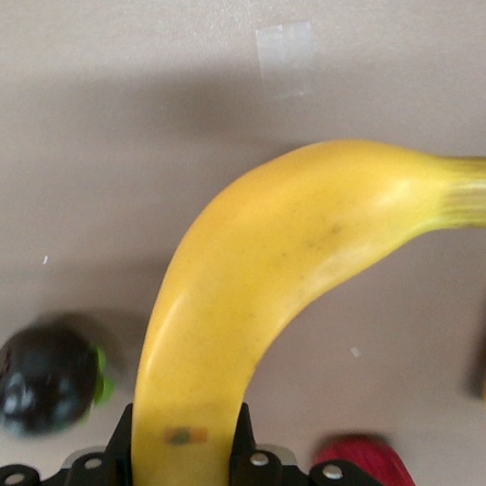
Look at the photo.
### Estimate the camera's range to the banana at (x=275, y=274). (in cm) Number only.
11.0

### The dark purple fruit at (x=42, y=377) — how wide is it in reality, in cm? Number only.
5.7

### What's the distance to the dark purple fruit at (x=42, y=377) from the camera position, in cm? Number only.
21.5

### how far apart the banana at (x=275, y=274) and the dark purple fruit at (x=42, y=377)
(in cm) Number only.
15.7

